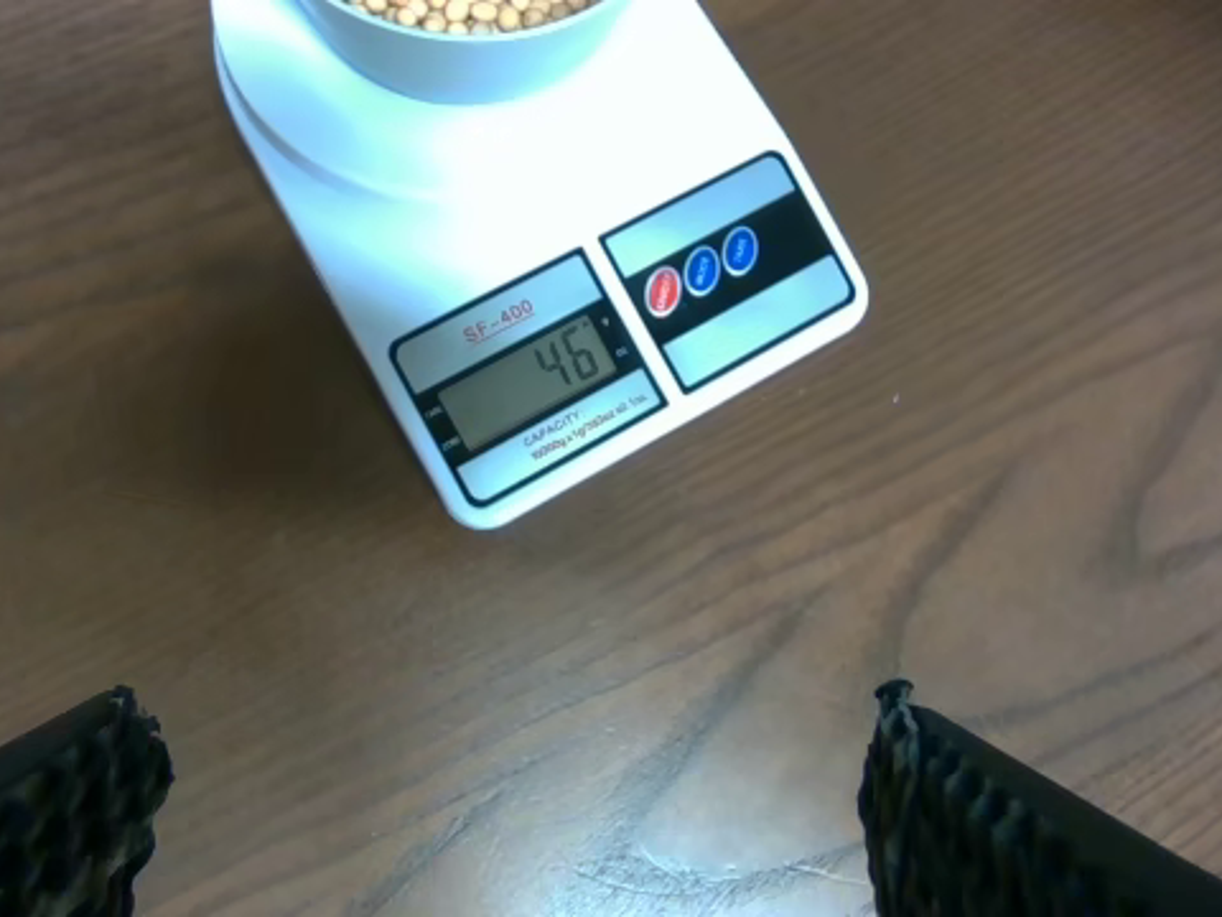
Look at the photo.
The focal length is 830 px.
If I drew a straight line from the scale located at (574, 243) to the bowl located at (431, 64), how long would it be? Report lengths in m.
approximately 0.07 metres
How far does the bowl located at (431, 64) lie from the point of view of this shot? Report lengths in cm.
approximately 21 centimetres
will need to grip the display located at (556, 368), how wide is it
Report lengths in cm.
approximately 2 centimetres
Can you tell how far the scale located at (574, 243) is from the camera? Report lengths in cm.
approximately 25 centimetres
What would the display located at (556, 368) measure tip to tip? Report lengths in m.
approximately 0.05 metres
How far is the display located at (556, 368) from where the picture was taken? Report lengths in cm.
approximately 25 centimetres
